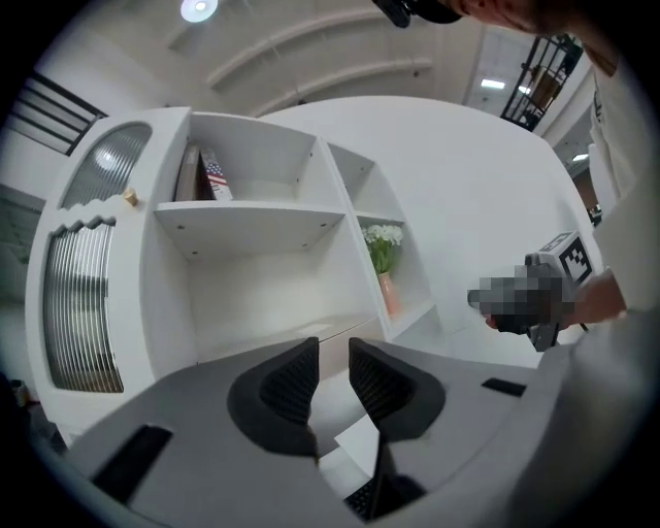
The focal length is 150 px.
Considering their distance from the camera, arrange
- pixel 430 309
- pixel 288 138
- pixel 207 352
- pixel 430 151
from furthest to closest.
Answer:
pixel 430 151 > pixel 430 309 > pixel 288 138 > pixel 207 352

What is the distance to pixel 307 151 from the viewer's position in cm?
48.4

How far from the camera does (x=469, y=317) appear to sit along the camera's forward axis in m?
0.547

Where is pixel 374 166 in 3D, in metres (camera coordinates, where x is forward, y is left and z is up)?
(0.610, -0.191, 0.416)

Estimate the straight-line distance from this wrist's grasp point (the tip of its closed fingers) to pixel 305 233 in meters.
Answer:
0.343

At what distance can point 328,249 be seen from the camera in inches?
17.70

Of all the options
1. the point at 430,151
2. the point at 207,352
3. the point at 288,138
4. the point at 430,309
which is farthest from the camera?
the point at 430,151

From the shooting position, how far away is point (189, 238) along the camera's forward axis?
261 millimetres

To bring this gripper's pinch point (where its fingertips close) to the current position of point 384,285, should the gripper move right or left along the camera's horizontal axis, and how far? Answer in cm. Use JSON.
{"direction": "right", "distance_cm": 15.9}

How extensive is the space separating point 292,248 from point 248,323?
262mm

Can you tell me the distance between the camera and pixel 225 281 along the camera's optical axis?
386 millimetres

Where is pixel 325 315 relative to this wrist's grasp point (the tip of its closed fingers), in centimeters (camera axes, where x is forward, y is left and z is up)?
(39.2, 2.8, -12.8)

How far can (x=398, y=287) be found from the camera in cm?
58.2

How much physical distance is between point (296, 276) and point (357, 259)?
23.4 centimetres

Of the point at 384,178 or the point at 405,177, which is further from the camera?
the point at 405,177

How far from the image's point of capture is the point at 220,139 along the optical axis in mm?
330

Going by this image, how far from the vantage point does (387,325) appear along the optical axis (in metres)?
0.330

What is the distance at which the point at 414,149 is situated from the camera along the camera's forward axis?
2.130 ft

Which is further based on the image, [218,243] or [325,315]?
[325,315]

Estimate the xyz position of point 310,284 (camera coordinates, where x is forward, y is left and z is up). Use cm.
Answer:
(52.1, 7.0, -7.9)

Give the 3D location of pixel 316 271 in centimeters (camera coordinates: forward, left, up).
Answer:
(52.0, 5.2, -3.7)

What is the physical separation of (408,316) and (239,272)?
49.3 cm

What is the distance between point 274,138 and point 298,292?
0.502 metres

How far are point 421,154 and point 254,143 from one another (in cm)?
75.6

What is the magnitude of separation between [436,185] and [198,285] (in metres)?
0.994

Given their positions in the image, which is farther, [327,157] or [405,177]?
[405,177]

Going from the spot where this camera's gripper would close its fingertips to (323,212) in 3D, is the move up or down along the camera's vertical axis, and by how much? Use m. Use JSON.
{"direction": "up", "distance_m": 0.163}
